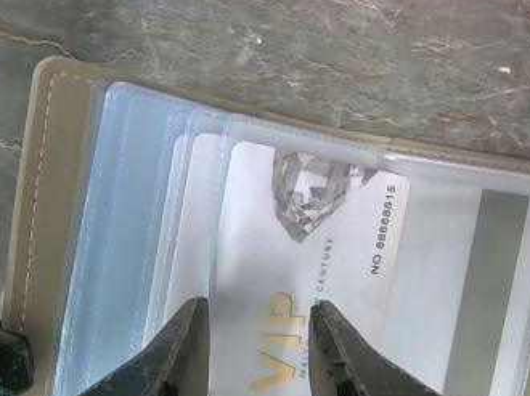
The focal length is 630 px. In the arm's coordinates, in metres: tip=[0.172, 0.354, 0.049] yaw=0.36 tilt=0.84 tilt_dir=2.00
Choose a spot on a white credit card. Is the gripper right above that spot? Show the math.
White credit card: pixel (310, 225)
Spot straight below the gripper: (262, 309)
Error right in the image ≈ 0.013 m
Error up in the image ≈ 0.022 m
Image right, in the arm's axes = (cos(yaw), sin(yaw)) = (cos(0.36), sin(0.36)) = (0.936, 0.352)
Image up, in the arm's axes = (-sin(yaw), cos(yaw)) = (-0.352, 0.936)
Move = error right × image right + error up × image up = 0.013 × (0.936, 0.352) + 0.022 × (-0.352, 0.936) = (0.004, 0.025) m
Goal = tip + move = (0.172, 0.354) + (0.004, 0.025) = (0.176, 0.379) m
Distance to move = √(0.004² + 0.025²) = 0.025 m
Lined up (within 0.02 m)? 0.025 ≥ 0.02, so no
